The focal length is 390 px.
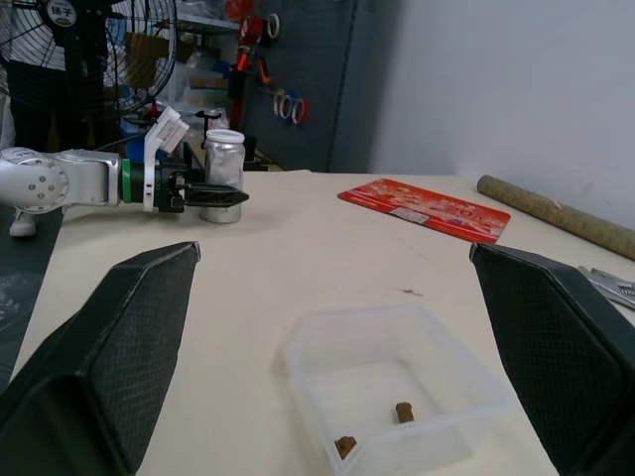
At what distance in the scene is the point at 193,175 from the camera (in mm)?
485

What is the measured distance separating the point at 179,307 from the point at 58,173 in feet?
1.33

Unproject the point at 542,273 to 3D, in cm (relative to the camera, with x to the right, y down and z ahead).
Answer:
(4.3, 0.7, 7.4)

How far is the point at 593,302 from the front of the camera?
6.6cm

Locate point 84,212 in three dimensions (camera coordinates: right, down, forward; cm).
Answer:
(-27.3, -2.7, 46.6)

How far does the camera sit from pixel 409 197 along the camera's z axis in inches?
29.47

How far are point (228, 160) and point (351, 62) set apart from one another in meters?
0.80

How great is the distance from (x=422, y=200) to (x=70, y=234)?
1.870ft

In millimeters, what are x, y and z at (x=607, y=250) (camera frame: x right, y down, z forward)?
(486, 25, 640)

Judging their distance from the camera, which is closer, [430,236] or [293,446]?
[293,446]

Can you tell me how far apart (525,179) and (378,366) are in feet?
2.37

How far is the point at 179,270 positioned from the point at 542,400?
0.256 feet

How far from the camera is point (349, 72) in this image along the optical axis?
114.6 cm

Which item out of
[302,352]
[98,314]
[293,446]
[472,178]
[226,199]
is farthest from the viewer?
[472,178]

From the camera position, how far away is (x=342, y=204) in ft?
2.16

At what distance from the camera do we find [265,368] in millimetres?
279

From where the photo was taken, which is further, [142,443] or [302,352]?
[302,352]

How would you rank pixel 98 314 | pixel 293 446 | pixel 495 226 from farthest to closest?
1. pixel 495 226
2. pixel 293 446
3. pixel 98 314

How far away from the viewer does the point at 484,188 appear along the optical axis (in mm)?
862

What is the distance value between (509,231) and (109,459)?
27.71 inches

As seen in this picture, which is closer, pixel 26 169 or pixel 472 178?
pixel 26 169

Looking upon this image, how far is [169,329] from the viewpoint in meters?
0.08

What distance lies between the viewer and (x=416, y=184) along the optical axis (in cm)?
85.8
